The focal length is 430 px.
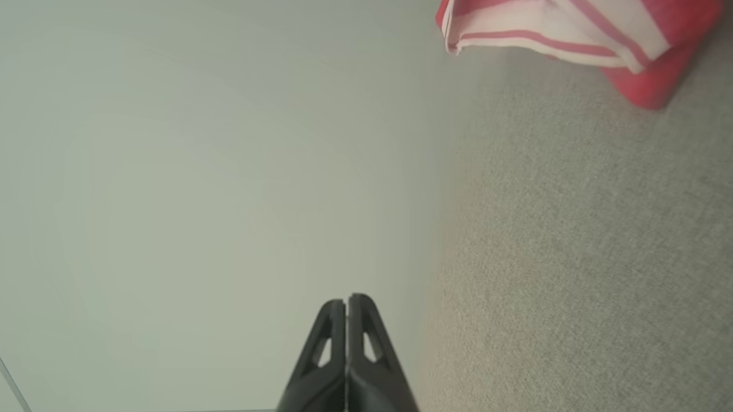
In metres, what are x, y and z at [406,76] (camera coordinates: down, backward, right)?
(-0.206, -0.729, 0.063)

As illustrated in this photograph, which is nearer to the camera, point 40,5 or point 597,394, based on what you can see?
point 597,394

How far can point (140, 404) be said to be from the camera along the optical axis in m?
0.871

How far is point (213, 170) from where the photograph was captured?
0.741m

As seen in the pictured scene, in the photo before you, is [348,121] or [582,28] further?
[348,121]

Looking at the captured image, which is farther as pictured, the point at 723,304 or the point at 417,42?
the point at 417,42

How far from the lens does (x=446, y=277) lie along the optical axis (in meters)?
0.411

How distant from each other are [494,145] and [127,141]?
0.620 meters

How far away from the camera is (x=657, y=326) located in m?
0.165

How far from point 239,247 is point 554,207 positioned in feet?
2.173

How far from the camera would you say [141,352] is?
2.708 ft

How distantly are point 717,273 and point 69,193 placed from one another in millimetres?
838

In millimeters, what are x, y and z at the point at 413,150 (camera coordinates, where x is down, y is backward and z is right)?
(-96, -773, 79)

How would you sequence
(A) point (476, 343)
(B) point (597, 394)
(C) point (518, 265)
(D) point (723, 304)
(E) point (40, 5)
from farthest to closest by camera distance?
(E) point (40, 5), (A) point (476, 343), (C) point (518, 265), (B) point (597, 394), (D) point (723, 304)

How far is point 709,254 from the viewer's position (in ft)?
0.487

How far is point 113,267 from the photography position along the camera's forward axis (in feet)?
2.480

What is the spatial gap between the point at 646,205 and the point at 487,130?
0.173m

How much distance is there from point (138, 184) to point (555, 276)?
69.8cm

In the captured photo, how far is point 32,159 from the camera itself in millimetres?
674

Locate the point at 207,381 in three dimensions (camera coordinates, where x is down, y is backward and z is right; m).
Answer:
(0.389, -0.880, -0.357)

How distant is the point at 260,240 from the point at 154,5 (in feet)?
1.321

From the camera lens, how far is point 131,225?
0.737 m

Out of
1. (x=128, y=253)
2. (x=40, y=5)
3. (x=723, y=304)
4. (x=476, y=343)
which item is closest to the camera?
(x=723, y=304)
